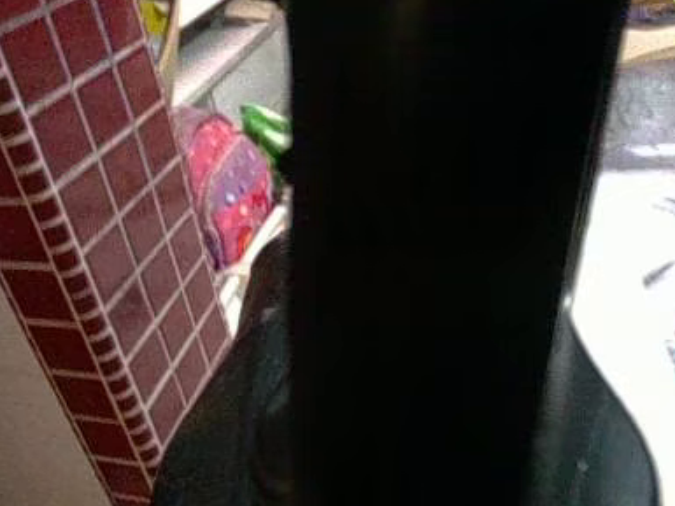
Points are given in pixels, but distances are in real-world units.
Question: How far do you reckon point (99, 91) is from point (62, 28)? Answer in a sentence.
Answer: The real-world distance between point (99, 91) and point (62, 28) is approximately 5.3 centimetres.

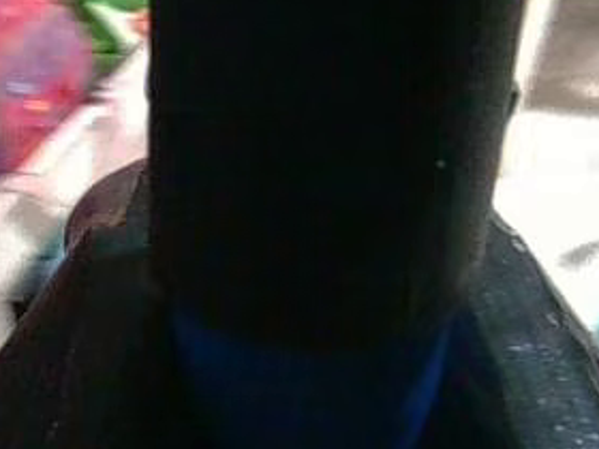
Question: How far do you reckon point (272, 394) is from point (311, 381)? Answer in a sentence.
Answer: The real-world distance between point (272, 394) and point (311, 381) is approximately 0.3 centimetres.

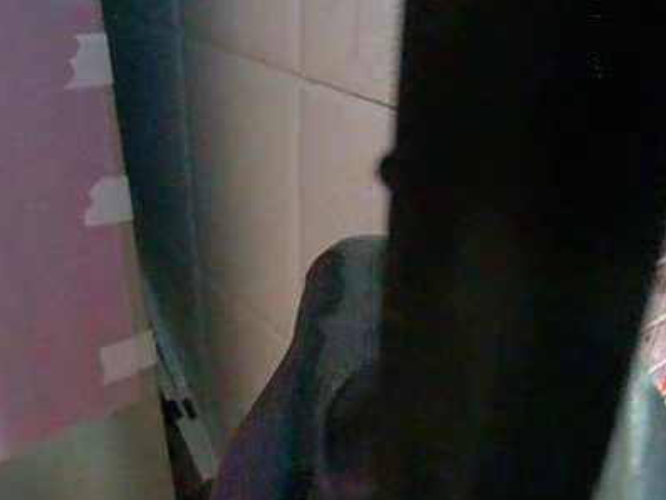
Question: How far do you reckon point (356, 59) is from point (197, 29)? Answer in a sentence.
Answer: The real-world distance between point (356, 59) and point (197, 29) is approximately 21.1 centimetres.

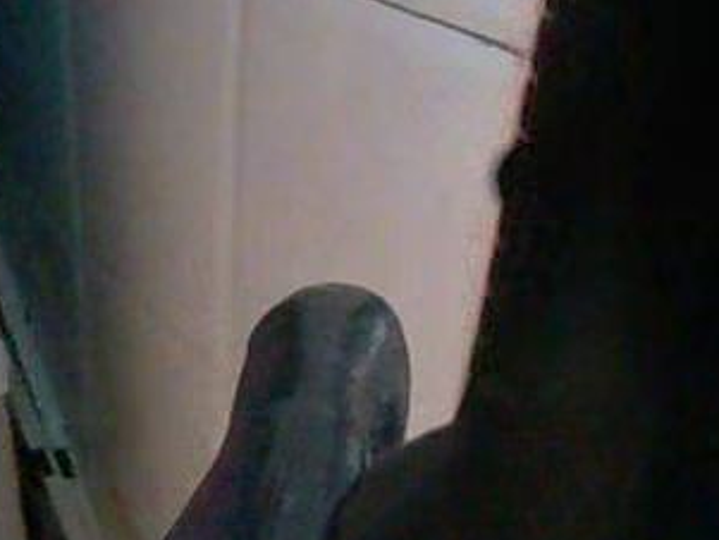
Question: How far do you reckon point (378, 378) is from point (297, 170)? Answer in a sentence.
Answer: The real-world distance between point (378, 378) and point (297, 170) is approximately 36.4 centimetres.

